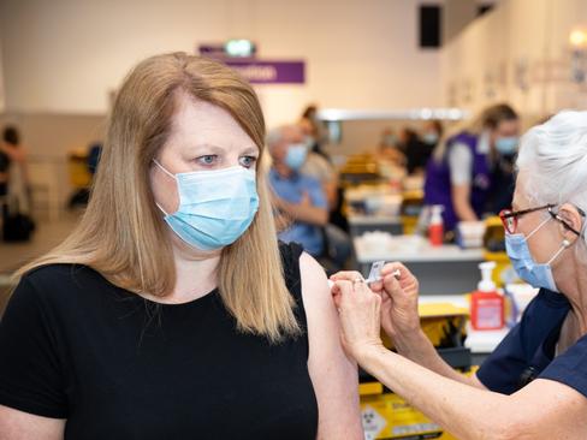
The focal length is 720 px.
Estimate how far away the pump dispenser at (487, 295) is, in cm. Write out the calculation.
Opposite edges: (485, 261), (488, 330)
Actual size ~ 23.1 cm
Size in pixels = sqrt((488 - 485)**2 + (330 - 261)**2) = 69 px
Distance = focal length * actual size / size in pixels = 720 * 23.1 / 69 = 241.0 cm
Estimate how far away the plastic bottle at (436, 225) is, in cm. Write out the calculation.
Opposite edges: (435, 205), (435, 246)
Actual size ~ 23.6 cm
Size in pixels = 246 - 205 = 41 px
Distance = focal length * actual size / size in pixels = 720 * 23.6 / 41 = 414.4 cm
